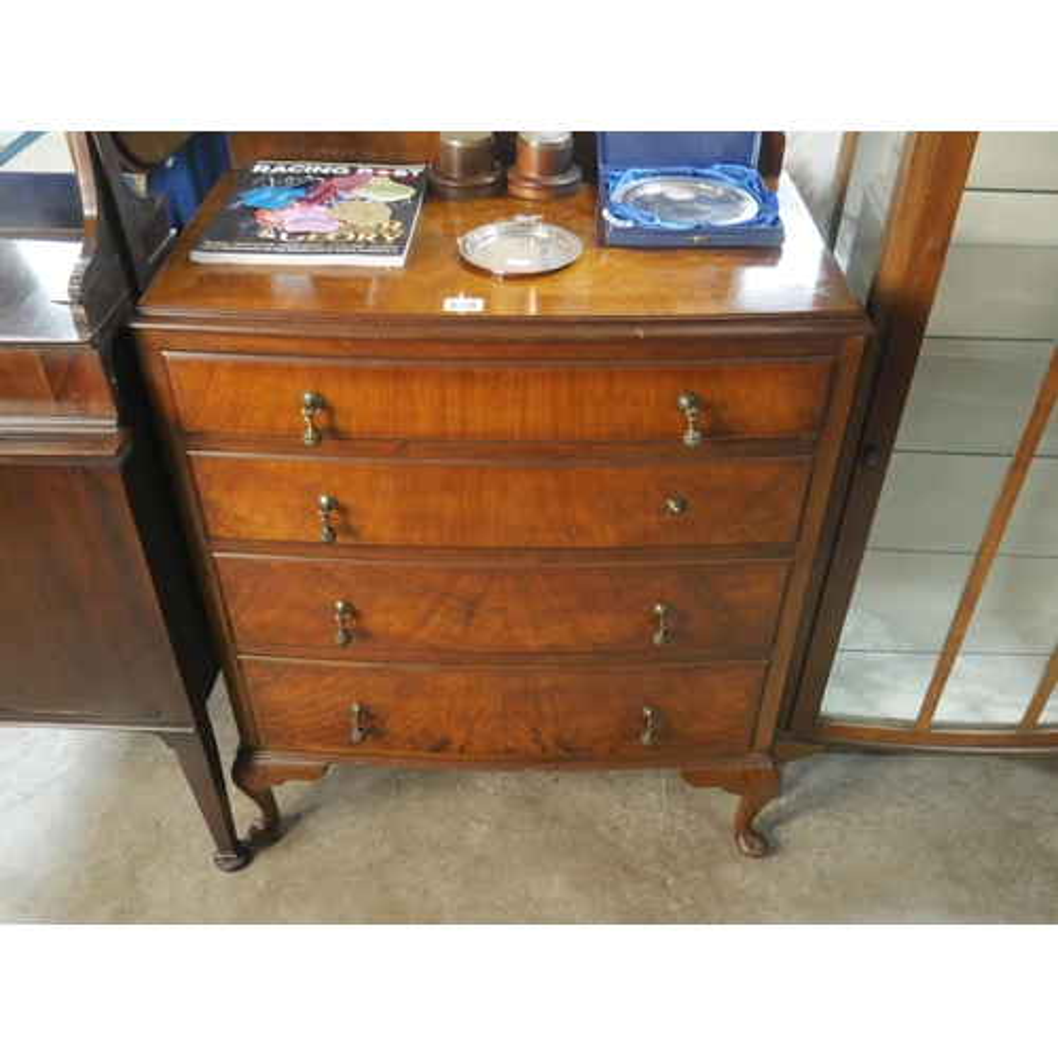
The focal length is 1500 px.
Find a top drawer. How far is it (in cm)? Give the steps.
Location: (498, 398)
Edge pixels: (174, 392), (822, 405)
Apparent size = √((822 − 174)² + (405 − 392)²) = 648 px
Real size ≈ 66.9 cm
Depth = focal length × real size ÷ apparent size = 1500 × 66.9 ÷ 648 = 154.9 cm
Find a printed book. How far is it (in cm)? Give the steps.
Location: (318, 214)
Edge pixels: (206, 229), (422, 202)
Apparent size = √((422 − 206)² + (229 − 202)²) = 218 px
Real size ≈ 23.6 cm
Depth = focal length × real size ÷ apparent size = 1500 × 23.6 ÷ 218 = 162.4 cm
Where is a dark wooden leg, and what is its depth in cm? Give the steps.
Location: (210, 794)
Edge pixels: (187, 733), (238, 868)
Apparent size = √((238 − 187)² + (868 − 733)²) = 144 px
Real size ≈ 18.2 cm
Depth = focal length × real size ÷ apparent size = 1500 × 18.2 ÷ 144 = 189.6 cm
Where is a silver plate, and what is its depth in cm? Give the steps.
Location: (688, 199)
Edge pixels: (614, 193), (758, 208)
Apparent size = √((758 − 614)² + (208 − 193)²) = 145 px
Real size ≈ 16.1 cm
Depth = focal length × real size ÷ apparent size = 1500 × 16.1 ÷ 145 = 166.6 cm
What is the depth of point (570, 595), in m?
1.717
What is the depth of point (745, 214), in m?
1.645
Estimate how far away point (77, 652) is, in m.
1.724
